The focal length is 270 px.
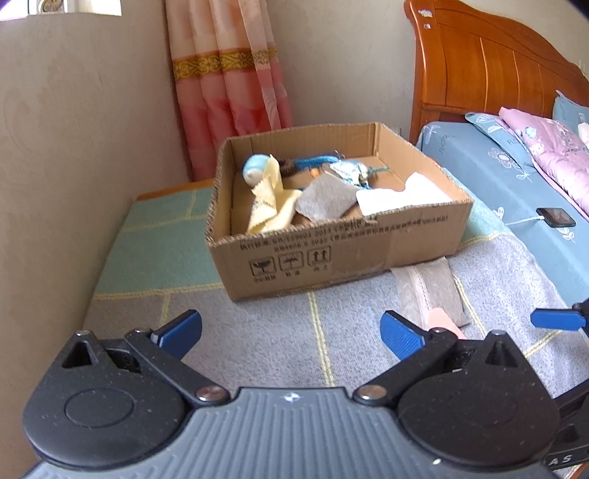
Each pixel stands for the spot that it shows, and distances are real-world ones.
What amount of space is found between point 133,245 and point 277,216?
20.5cm

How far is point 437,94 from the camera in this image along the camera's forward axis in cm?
89.2

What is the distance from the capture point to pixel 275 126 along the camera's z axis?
78.4 cm

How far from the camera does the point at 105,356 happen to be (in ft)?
0.232

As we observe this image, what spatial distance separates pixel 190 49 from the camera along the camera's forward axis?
1.852ft

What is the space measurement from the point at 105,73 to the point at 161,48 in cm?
32.3

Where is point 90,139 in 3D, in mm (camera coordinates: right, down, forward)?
(-286, -153, 290)

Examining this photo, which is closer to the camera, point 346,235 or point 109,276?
point 346,235

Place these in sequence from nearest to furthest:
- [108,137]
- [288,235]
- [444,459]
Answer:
[444,459], [288,235], [108,137]

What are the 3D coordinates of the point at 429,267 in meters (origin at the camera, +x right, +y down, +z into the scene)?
(0.138, 0.020, 0.251)

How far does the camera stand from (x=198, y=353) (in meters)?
0.216

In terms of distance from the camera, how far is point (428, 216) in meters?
0.222

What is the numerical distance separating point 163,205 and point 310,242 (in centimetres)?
28.3

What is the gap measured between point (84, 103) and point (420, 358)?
1.475ft

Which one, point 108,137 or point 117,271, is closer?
point 117,271

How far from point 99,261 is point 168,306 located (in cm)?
15.1

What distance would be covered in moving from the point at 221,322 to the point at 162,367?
17.4 cm

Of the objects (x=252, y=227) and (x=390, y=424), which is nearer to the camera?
(x=390, y=424)

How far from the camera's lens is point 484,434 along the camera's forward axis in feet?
0.114

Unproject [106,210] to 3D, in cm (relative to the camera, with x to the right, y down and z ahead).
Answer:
(-27.4, -5.5, 33.7)

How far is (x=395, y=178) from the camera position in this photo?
371 mm

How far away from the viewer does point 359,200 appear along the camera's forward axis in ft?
1.018

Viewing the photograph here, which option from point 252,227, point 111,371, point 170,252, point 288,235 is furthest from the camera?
point 170,252
